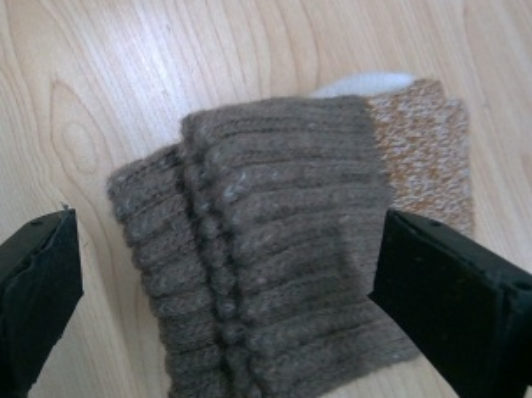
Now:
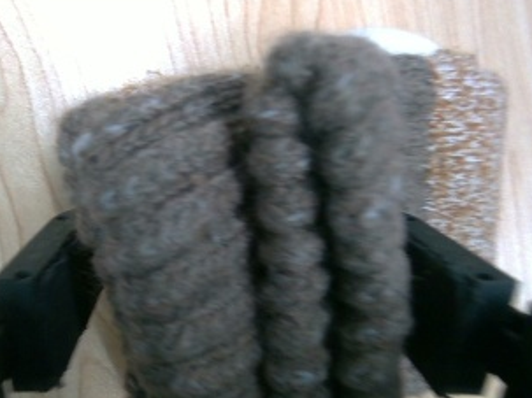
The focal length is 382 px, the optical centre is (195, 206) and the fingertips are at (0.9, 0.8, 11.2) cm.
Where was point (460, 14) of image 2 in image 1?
[449, 47]
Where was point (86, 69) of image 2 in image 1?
[148, 135]
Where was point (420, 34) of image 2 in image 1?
[405, 70]
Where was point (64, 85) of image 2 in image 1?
[134, 149]
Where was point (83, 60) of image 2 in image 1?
[145, 130]
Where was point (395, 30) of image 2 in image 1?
[376, 73]
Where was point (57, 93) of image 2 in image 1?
[129, 155]
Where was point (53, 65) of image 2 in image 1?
[126, 136]
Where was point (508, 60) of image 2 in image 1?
[505, 76]
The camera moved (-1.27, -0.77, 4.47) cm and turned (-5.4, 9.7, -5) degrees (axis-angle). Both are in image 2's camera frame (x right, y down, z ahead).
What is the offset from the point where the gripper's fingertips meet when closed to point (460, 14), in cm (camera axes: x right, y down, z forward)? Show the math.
In image 1: (449, 47)
Lens distortion: small
Corrected for the turn = (449, 47) rotated by (5.4, -9.7, 5) degrees = (385, 40)
Parallax in x = 385 − 460 = -75 px
Pixels from centre = 385 − 195 = 190 px
Depth = (focal length × move right − pixels from centre × move ahead) ÷ parallax = (382 × (-1.27) − 190 × 4.47) ÷ (-75) = (-485.14 − 849.3) ÷ (-75) = -1334.44 ÷ (-75) = 17.8 cm
Right of the camera ≈ 12.6 cm
Down from the camera ≈ -9.1 cm
Offset = (right, down, depth) − fingertips = (12.6, -9.1, 17.8) − (0.9, 0.8, 11.2) = (11.7, -9.9, 6.6) cm
Between the fingers? no
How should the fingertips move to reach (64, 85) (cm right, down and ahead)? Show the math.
In image 1: (134, 149)
Lens distortion: small, but the parallax is too slight for a reliable depth
Estimated depth ≈ 11.9 cm
Right of the camera = (x − centre x) × depth ÷ focal length = (64 − 195) × 11.9 ÷ 382 = -4.1 cm
Down from the camera = (y − centre y) × depth ÷ focal length = (85 − 206) × 11.9 ÷ 382 = -3.8 cm
Offset = (right, down, depth) − fingertips = (-4.1, -3.8, 11.9) − (0.9, 0.8, 11.2) = (-5.0, -4.6, 0.7) cm
Between the fingers? no
